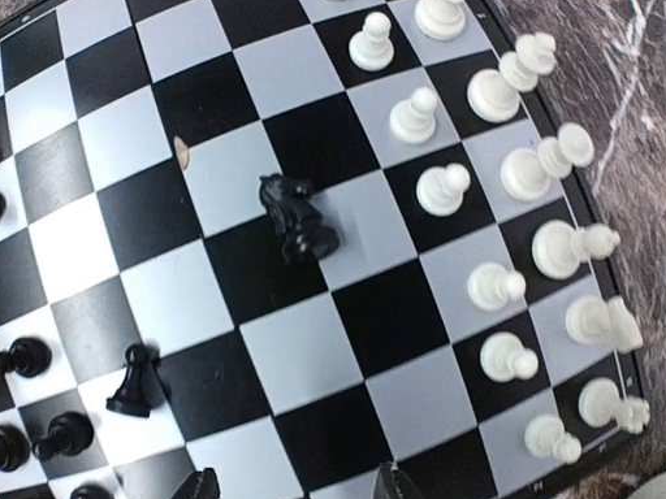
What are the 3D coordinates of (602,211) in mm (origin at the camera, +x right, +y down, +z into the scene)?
(119, -18, 172)

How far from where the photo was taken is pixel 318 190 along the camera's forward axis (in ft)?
0.48

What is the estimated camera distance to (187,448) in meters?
0.14

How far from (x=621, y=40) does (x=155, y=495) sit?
29.4 cm

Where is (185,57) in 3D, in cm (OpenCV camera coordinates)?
(-5.4, -7.2, 15.0)

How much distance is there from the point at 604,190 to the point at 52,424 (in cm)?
24.0

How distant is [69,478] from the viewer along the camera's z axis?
0.13 m

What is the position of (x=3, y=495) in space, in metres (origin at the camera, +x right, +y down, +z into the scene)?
(-0.133, 0.101, 0.127)

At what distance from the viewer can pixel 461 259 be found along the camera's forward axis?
0.484 ft

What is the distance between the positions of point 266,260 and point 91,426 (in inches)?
3.46

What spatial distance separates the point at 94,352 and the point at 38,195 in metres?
0.06

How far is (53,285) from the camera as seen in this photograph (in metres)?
0.14

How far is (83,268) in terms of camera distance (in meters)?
0.14

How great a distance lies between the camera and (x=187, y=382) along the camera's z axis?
138mm

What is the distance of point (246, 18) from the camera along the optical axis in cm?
15.3

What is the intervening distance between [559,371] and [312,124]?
126mm

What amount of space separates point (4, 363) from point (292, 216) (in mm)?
107

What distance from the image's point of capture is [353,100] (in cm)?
15.1
